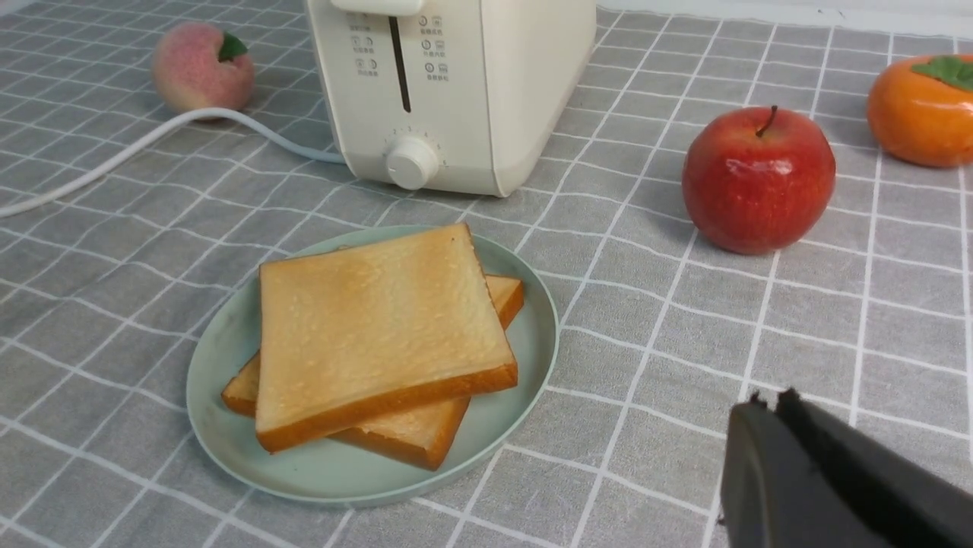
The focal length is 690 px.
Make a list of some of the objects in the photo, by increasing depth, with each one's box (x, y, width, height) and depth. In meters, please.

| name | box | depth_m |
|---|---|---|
| toasted bread slice | [221, 276, 303, 194] | 0.303 |
| light green plate | [187, 226, 372, 282] | 0.313 |
| toasted bread slice | [255, 223, 263, 231] | 0.330 |
| red apple | [682, 106, 154, 149] | 0.362 |
| white toaster | [306, 0, 290, 197] | 0.396 |
| orange persimmon | [867, 55, 106, 113] | 0.427 |
| pink peach | [151, 22, 104, 91] | 0.537 |

